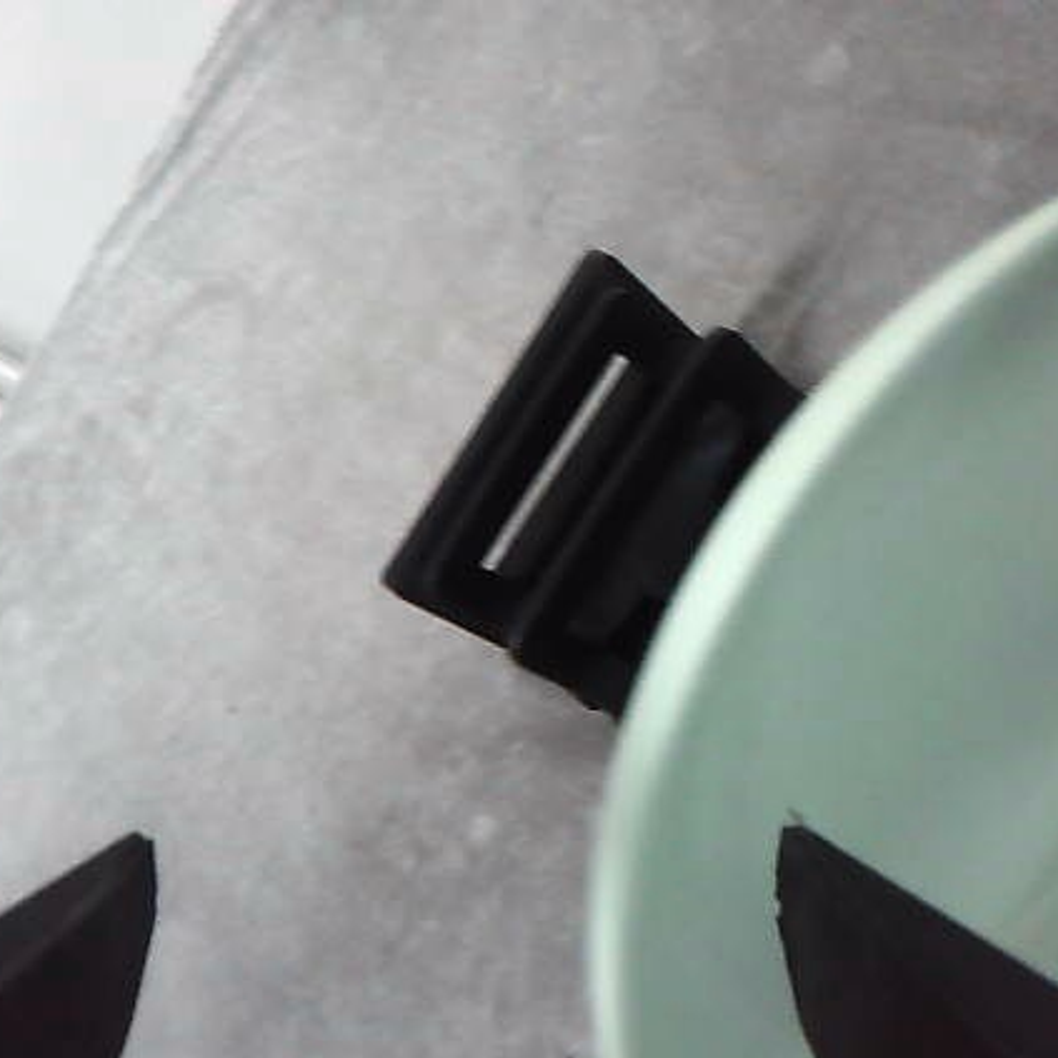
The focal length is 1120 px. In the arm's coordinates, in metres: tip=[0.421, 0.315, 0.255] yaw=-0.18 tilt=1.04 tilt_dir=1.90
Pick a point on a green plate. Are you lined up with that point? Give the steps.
Green plate: at (971, 676)
Where the gripper would land, going straight down: (624, 915)
Gap right in the image ≈ 0.037 m
Gap up in the image ≈ 0.038 m
Image right, in the arm's axes = (cos(yaw), sin(yaw)) = (cos(-0.18), sin(-0.18)) = (0.984, -0.179)
Image up, in the arm's axes = (-sin(yaw), cos(yaw)) = (0.179, 0.984)
Move = gap right × image right + gap up × image up = 0.037 × (0.984, -0.179) + 0.038 × (0.179, 0.984) = (0.043, 0.031) m
Goal = tip + move = (0.421, 0.315) + (0.043, 0.031) = (0.464, 0.346) m
Distance to move = √(0.043² + 0.031²) = 0.053 m
Lined up (within 0.02 m)? 0.053 ≥ 0.02, so no
